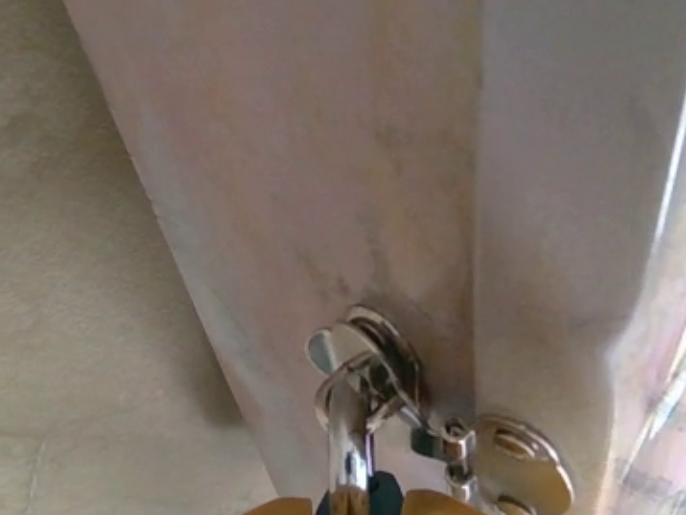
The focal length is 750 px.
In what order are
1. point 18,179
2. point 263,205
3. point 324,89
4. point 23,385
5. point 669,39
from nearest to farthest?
point 669,39 < point 324,89 < point 263,205 < point 18,179 < point 23,385

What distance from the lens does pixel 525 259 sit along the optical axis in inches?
2.99

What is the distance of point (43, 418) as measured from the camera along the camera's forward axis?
15.7 centimetres

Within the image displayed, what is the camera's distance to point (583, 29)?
6.0 cm

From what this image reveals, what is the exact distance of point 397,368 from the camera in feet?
0.306

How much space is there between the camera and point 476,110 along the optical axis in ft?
0.229

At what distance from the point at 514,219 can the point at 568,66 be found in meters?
0.017

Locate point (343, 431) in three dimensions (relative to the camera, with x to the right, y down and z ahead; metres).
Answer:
(0.000, 0.021, 0.088)

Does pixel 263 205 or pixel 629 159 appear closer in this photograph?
pixel 629 159

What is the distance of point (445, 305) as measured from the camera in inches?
3.40

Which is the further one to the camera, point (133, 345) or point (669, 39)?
point (133, 345)

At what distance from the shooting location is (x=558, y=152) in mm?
68

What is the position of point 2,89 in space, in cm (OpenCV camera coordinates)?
(-5.4, -2.7, 11.9)

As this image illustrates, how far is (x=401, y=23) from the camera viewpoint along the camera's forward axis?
70mm

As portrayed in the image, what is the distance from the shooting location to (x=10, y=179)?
0.416 ft

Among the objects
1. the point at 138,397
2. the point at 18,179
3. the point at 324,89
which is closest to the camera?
the point at 324,89

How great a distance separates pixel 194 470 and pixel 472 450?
0.122 m

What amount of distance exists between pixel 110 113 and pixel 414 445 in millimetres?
79

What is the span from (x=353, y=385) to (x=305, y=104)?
0.034 meters

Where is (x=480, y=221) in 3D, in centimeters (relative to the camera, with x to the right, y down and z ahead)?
(1.4, -0.4, 7.6)

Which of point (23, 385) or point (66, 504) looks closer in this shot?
point (23, 385)
